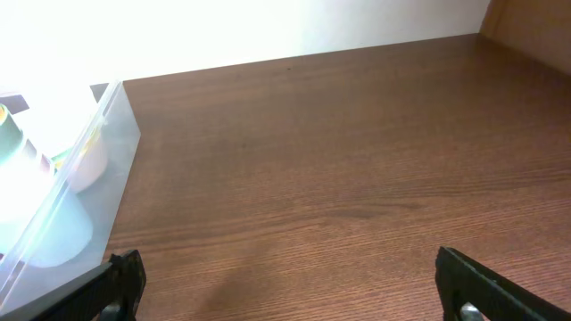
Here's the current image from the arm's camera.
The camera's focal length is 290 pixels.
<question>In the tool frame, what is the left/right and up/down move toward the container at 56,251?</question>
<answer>left by 16.7 cm and down by 7.8 cm</answer>
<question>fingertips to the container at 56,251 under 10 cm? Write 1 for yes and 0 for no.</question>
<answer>0</answer>
